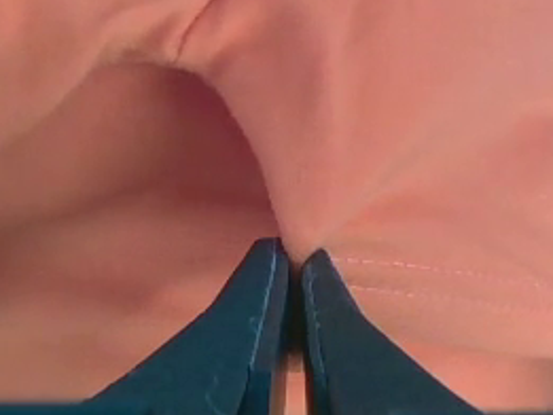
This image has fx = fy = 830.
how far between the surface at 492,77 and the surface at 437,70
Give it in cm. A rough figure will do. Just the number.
2
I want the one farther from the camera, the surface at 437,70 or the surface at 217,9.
surface at 437,70
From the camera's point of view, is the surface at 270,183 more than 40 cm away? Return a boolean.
false
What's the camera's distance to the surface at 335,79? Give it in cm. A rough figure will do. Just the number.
18
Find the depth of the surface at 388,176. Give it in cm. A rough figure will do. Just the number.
20
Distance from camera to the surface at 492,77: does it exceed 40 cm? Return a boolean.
false
